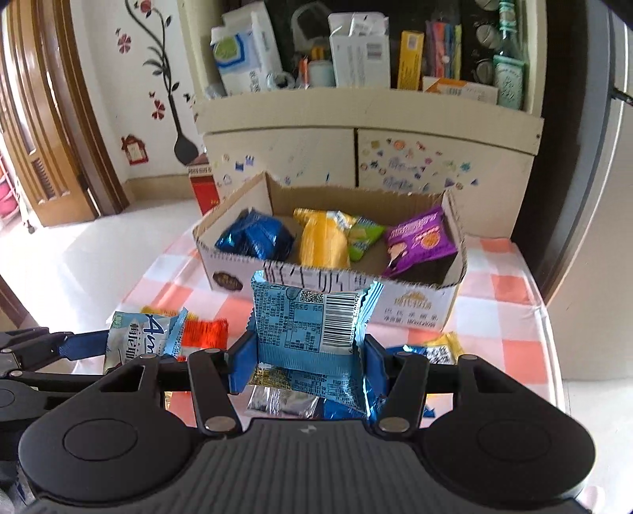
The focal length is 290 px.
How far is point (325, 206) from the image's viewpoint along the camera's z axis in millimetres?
448

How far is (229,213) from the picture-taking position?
1.211 ft

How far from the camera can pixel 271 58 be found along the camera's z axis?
37.1 cm

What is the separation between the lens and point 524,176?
32.4 centimetres

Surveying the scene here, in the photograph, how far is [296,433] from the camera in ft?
0.179

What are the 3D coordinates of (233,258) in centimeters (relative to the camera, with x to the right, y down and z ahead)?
(-8.0, -1.3, 30.7)

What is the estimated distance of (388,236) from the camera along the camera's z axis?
39.0cm

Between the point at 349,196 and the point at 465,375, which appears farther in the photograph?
the point at 349,196

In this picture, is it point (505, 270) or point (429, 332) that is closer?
point (429, 332)

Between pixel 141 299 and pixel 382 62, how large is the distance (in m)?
0.458

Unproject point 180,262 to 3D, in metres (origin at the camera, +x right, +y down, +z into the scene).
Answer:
(-0.195, -0.012, 0.418)

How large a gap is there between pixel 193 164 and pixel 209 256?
1.724ft

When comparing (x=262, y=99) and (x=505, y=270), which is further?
(x=262, y=99)

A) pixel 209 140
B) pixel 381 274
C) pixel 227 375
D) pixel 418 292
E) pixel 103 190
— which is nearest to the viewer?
pixel 227 375

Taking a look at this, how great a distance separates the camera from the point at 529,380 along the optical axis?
222 millimetres

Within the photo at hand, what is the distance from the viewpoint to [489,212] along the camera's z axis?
0.382m

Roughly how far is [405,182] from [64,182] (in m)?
1.633

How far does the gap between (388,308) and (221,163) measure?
381 mm

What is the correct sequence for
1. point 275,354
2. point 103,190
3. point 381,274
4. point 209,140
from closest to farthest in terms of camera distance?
point 275,354, point 381,274, point 209,140, point 103,190

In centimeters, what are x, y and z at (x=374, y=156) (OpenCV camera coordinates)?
(9.4, -16.3, 39.3)

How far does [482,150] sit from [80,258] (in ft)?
4.658

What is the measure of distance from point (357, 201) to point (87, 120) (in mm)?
1310

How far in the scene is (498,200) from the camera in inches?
14.39
